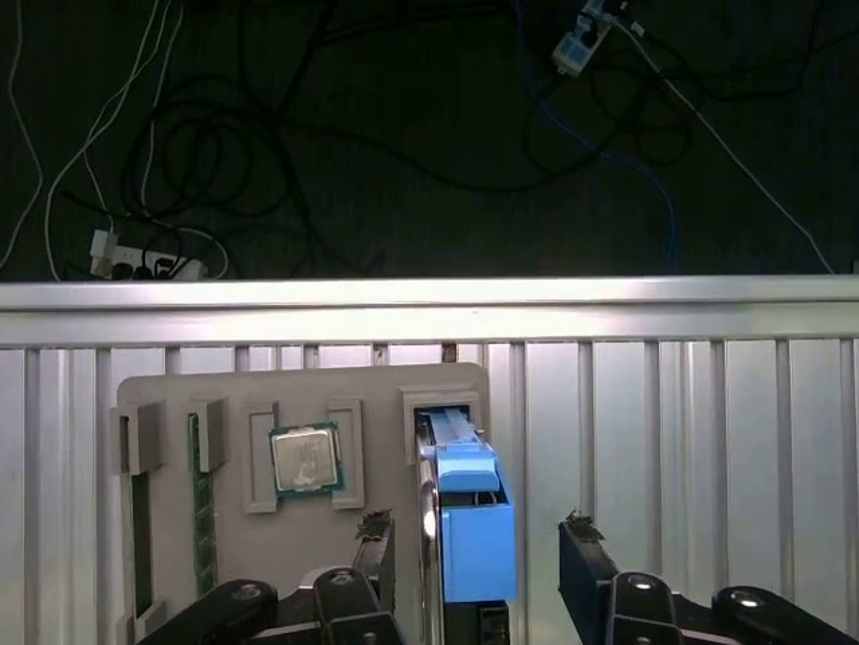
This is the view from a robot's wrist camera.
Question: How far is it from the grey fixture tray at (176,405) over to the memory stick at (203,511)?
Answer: 59 mm

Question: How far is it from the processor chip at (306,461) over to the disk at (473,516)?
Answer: 157 mm

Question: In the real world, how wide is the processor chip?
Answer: 35 mm

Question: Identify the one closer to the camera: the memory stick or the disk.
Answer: the disk

